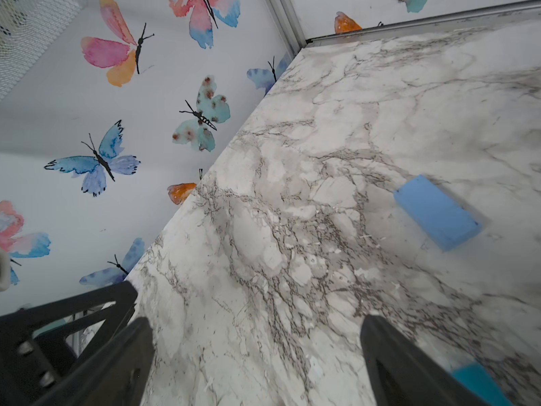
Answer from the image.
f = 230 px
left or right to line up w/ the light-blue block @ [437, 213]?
Right, no doubt.
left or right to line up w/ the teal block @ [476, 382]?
Right, no doubt.
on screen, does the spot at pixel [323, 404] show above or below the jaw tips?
The spot at pixel [323, 404] appears below the jaw tips in the frame.
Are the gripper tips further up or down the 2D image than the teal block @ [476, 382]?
The gripper tips are further up in the 2D image.
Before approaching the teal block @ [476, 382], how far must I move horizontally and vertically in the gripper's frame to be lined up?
Move 136 millimeters right and 66 millimeters down.
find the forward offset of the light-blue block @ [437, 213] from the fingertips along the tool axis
103 millimeters forward.
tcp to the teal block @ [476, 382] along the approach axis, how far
About 16 millimeters, forward only.
